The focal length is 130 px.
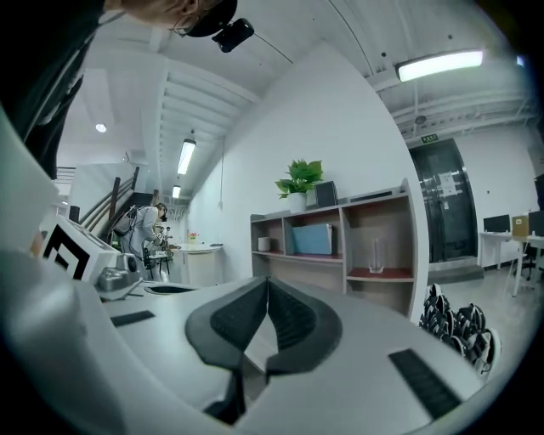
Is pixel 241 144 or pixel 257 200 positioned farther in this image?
pixel 241 144

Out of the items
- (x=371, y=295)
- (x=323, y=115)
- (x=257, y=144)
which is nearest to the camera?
(x=371, y=295)

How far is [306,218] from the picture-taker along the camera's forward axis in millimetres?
721

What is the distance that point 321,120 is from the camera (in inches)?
25.73

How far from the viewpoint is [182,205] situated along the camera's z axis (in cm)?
414.9

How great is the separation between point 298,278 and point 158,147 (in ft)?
10.298

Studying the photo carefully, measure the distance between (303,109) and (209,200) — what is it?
83.73 inches

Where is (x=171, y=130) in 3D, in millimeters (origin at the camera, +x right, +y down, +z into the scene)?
(-1723, -1469, 1639)

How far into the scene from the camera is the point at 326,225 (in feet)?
1.827

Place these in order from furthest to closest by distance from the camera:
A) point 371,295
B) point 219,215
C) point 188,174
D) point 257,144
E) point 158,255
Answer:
point 188,174 → point 158,255 → point 219,215 → point 257,144 → point 371,295

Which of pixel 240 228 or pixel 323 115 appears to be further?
pixel 240 228

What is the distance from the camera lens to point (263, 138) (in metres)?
1.094

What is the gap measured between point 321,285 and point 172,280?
2864 mm

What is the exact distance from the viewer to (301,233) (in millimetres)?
655

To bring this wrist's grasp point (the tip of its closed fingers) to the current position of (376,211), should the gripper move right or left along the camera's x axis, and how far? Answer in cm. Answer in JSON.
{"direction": "right", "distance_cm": 45.8}

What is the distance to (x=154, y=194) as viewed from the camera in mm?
3238

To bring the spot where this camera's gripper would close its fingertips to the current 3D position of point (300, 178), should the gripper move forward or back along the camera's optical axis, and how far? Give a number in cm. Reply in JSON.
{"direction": "forward", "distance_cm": 49.8}

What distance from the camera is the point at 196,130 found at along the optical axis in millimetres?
1790

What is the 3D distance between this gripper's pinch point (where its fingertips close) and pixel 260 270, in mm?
863

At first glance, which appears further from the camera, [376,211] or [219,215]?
[219,215]

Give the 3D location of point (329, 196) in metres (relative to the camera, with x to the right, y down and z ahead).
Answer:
(0.255, -0.080, 0.524)

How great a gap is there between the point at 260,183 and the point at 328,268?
32.54 inches

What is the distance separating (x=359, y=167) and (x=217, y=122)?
2.182m

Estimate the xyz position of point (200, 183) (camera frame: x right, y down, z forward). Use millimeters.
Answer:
(-1921, -870, 3176)

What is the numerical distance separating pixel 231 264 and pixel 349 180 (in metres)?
1.447

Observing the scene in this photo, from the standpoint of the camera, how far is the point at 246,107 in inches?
58.50

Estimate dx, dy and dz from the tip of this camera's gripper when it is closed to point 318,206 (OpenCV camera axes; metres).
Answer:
(0.220, -0.089, 0.443)
